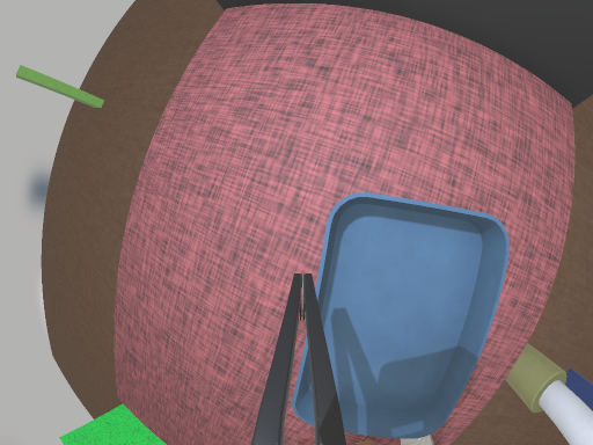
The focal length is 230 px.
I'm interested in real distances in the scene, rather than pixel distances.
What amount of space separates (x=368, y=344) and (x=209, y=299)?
0.237 metres

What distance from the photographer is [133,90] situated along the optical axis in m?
1.478

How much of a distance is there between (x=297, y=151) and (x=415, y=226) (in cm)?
17.5

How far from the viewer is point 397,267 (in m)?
0.252

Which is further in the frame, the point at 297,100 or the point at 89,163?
the point at 89,163

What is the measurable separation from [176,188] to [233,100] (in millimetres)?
170

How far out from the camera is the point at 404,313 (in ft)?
0.810

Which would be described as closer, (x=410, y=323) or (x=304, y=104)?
(x=410, y=323)

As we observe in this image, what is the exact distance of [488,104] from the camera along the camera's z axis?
0.221m

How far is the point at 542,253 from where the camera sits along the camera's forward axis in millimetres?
193

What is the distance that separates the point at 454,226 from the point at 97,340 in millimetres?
2865

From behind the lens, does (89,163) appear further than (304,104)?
Yes

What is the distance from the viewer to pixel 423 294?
0.242 m

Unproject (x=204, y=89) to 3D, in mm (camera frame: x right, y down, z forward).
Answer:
(-163, -235, 346)

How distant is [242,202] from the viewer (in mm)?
313

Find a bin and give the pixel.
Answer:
[403,311]

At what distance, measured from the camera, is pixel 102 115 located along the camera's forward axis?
1.634 meters

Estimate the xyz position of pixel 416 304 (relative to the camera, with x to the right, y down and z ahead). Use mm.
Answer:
(144, 98, 244)
